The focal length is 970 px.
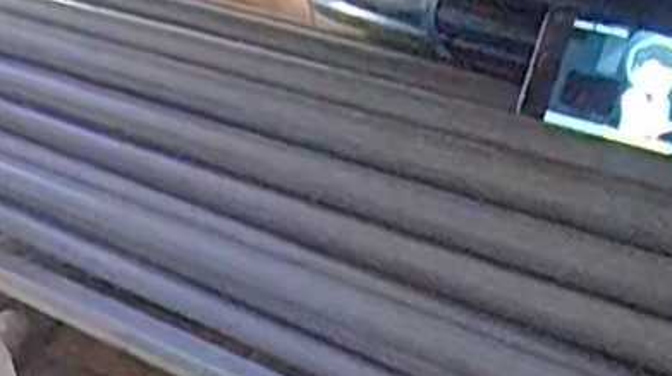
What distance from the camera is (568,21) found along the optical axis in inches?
25.23

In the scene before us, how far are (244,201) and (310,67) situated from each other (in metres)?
0.115

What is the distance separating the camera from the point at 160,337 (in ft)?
2.529

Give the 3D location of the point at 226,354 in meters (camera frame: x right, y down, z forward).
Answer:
(-0.083, 0.125, 0.728)

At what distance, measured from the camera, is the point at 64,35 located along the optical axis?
39.66 inches

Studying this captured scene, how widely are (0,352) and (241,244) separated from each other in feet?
0.918

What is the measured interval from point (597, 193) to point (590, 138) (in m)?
0.037

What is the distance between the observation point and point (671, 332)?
1.897 ft

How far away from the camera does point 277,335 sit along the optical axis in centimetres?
72.6

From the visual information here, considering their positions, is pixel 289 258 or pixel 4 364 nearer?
pixel 289 258

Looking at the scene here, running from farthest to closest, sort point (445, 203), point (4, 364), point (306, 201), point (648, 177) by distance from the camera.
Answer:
1. point (4, 364)
2. point (306, 201)
3. point (445, 203)
4. point (648, 177)

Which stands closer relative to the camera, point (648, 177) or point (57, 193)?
point (648, 177)

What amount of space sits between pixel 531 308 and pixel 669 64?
0.175m

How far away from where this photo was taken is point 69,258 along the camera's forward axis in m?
0.902

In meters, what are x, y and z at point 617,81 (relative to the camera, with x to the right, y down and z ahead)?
(0.179, -0.068, 0.618)

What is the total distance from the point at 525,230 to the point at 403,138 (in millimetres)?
112

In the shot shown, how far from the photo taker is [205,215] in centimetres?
76.4

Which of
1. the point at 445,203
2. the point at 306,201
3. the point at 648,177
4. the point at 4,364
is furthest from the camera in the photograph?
the point at 4,364

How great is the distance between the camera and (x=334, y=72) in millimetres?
741

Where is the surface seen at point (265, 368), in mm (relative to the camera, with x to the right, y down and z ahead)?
(-52, 133, 713)

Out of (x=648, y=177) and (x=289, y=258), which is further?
(x=289, y=258)

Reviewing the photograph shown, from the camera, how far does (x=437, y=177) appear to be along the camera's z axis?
0.671 meters

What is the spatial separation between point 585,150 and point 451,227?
10.3 centimetres
